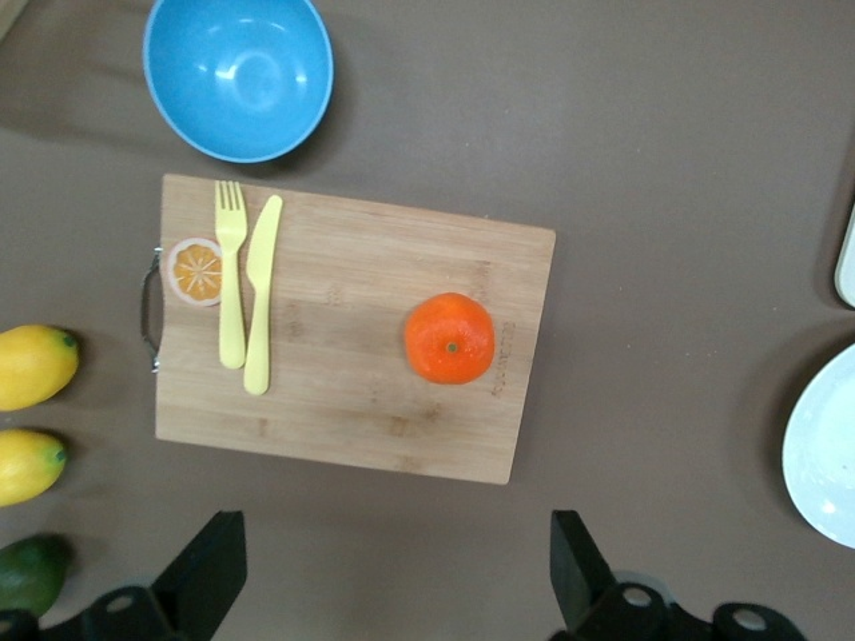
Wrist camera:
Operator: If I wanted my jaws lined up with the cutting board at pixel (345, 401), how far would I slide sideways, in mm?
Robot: Maybe 68 mm left.
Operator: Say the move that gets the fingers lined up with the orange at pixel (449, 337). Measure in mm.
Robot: 23 mm right and 34 mm up in the gripper frame.
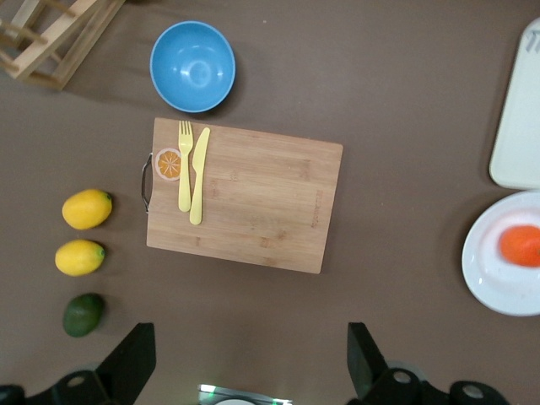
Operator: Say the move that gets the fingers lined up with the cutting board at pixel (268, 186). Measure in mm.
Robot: 3 mm right and 61 mm up in the gripper frame.
